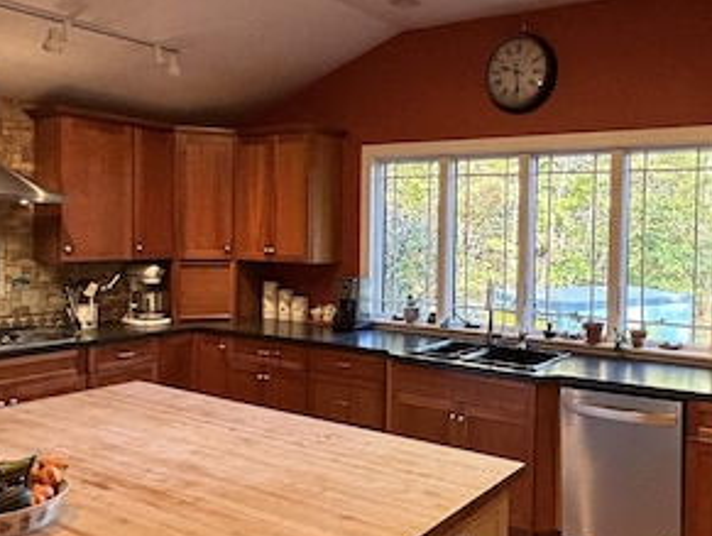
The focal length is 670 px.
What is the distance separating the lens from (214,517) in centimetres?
173

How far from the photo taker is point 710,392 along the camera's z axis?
8.81 feet

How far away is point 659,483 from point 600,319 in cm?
112

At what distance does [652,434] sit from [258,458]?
5.80ft

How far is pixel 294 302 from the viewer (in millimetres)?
5321

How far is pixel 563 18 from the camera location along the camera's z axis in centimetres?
376

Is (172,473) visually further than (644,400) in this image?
No

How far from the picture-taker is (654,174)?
11.4ft

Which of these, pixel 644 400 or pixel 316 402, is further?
pixel 316 402

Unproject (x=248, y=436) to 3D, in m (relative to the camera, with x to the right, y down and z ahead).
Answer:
(-0.31, 0.55, 2.34)

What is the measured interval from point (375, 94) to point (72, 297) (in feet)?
8.36

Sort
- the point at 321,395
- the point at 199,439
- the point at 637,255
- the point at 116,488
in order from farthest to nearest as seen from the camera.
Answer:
1. the point at 321,395
2. the point at 637,255
3. the point at 199,439
4. the point at 116,488

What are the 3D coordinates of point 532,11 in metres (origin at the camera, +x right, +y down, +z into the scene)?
(1.08, -1.57, 3.89)

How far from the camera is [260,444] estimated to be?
7.39ft

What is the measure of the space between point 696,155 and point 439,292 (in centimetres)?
191

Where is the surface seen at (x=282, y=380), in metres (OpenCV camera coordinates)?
(-0.42, 0.73, 4.65)

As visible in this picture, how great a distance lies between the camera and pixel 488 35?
414cm

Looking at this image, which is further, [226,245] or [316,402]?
[226,245]

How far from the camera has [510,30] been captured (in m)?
4.02

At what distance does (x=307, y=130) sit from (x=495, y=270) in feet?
5.64

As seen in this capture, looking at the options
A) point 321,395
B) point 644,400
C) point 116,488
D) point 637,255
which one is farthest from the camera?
point 321,395

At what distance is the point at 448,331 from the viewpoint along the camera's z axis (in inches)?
173

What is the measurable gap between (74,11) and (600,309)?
327 cm
